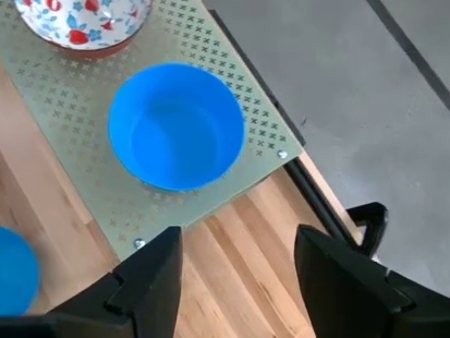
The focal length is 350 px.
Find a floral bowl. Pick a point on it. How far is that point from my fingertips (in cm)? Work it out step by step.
Where the fingertips would meet: at (242, 239), depth: about 10.9 cm
Floral bowl: at (85, 15), depth: about 34.8 cm
Forward = object depth - fingertip depth = 34.8 - 10.9 = 23.9 cm
Right of the fingertips: about -13.2 cm
Down from the fingertips: about -18.1 cm
Total distance = sqrt(forward^2 + right^2 + down^2) = sqrt(23.9^2 + (-13.2)^2 + (-18.1)^2) = 32.8 cm
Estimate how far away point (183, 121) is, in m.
0.358
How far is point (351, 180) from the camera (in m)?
1.499
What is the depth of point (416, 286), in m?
0.066
